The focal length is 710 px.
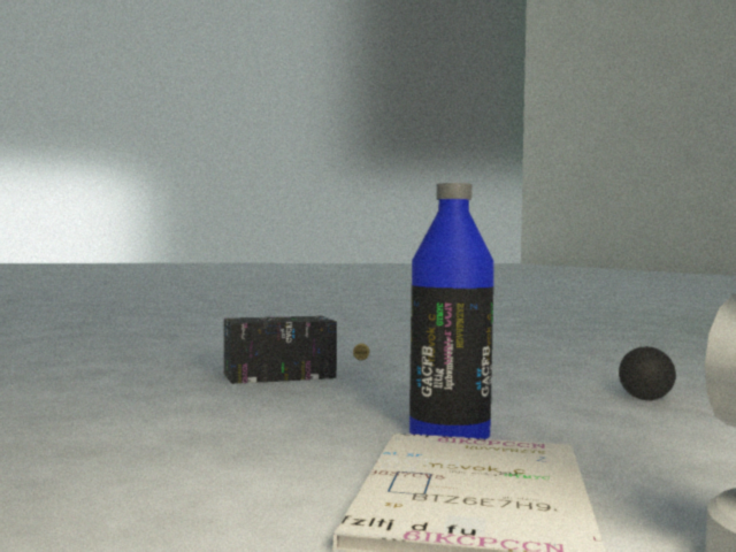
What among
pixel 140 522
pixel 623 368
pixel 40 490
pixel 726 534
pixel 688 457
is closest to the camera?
pixel 726 534

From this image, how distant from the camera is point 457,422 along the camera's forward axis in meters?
0.58

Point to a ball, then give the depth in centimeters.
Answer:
(646, 373), 72.7 centimeters

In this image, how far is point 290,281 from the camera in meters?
2.93

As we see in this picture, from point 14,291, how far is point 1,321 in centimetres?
86.2

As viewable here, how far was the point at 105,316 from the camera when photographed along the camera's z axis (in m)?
1.50

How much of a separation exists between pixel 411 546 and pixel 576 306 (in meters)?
1.62

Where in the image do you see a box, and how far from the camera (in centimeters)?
[280, 349], 82.7 centimeters

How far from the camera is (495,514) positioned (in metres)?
0.40

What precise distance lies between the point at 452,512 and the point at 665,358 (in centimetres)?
42.0

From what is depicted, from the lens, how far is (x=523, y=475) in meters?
0.47

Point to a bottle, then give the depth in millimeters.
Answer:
(452,323), 576 millimeters

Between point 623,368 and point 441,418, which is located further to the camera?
point 623,368

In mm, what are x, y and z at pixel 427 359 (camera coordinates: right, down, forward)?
(49, 68, 586)

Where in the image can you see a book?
(470, 499)

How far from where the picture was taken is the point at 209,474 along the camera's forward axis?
497 millimetres

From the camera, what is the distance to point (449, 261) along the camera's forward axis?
0.57 m

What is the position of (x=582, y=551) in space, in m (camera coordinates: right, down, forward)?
(0.107, 0.138, 0.357)

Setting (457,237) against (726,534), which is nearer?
(726,534)

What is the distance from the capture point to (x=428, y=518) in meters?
0.40

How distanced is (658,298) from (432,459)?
1923 millimetres
